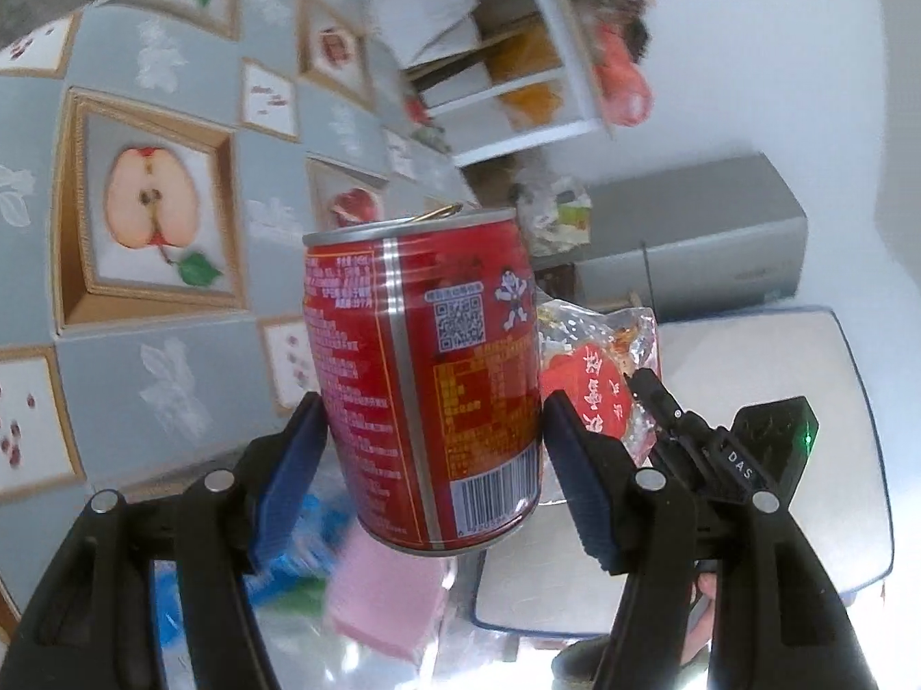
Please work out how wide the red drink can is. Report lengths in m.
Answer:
0.055 m
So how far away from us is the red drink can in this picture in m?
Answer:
0.090 m
